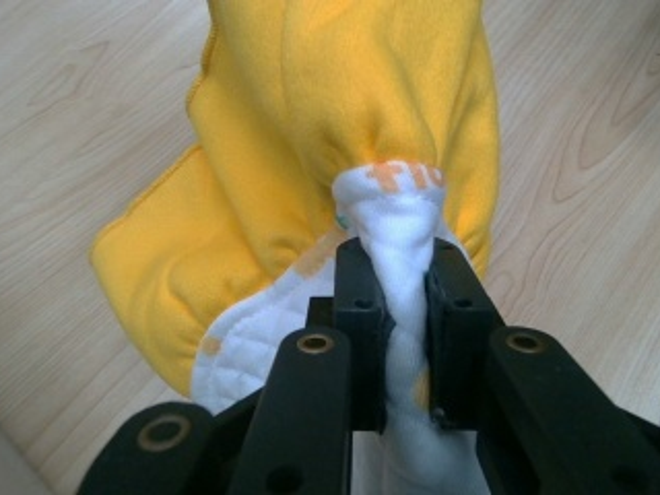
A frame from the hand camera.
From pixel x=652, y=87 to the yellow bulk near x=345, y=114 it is 0.28 meters.
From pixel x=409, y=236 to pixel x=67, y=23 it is 0.30 meters.
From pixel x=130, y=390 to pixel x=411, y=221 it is 0.18 meters.
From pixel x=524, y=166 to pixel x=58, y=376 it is 0.27 meters.
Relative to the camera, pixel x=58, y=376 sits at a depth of 0.22 meters.
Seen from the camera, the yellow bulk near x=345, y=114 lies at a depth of 0.09 meters.
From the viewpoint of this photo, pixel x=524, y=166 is 0.25 meters away.
